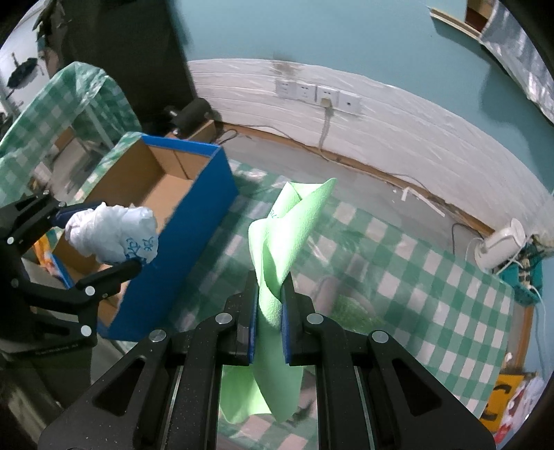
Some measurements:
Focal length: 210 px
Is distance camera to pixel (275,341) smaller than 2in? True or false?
False
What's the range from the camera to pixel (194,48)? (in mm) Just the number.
686
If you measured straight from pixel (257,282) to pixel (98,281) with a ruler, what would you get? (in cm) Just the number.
10.3
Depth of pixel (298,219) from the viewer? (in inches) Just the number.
4.5
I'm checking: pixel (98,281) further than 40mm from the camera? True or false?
True
